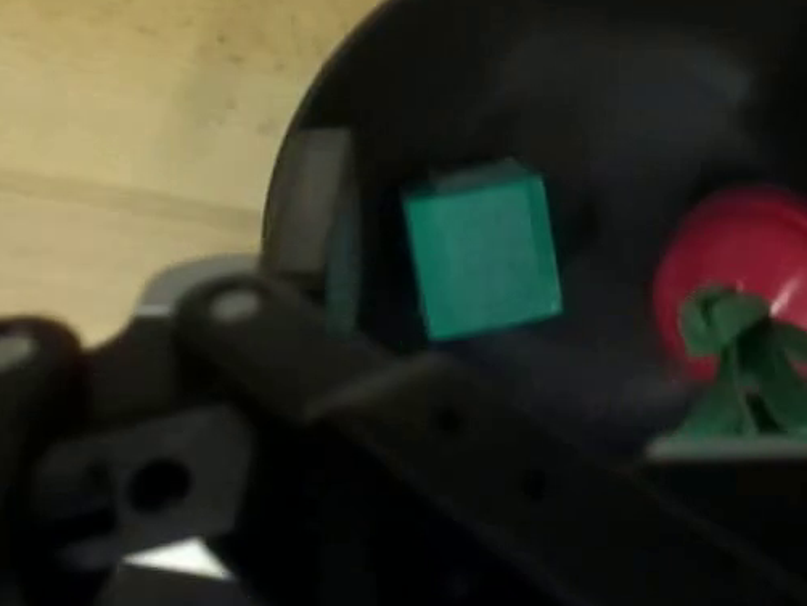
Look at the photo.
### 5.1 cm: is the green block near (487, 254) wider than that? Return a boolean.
False

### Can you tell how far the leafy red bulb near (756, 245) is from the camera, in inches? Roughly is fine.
~12 in

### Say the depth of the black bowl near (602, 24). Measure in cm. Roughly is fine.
~33 cm

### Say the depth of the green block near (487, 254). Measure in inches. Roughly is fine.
~12 in

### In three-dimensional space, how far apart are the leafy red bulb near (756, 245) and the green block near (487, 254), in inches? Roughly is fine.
~3 in

